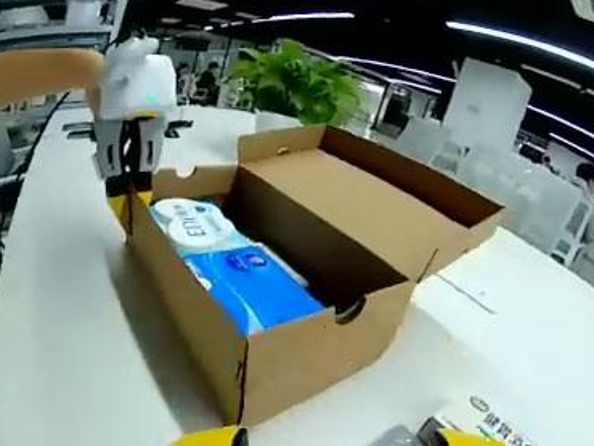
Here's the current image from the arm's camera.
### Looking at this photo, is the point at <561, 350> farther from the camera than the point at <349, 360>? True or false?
true

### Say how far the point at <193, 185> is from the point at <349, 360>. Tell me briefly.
About 287 mm, straight-line.

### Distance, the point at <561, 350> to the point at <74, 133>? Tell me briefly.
Around 1302 mm, point to point.

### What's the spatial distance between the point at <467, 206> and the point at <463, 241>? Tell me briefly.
Somewhere around 110 mm.

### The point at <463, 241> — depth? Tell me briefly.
Somewhere near 267 mm.

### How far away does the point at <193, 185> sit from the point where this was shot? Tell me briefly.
It's 416 mm away.

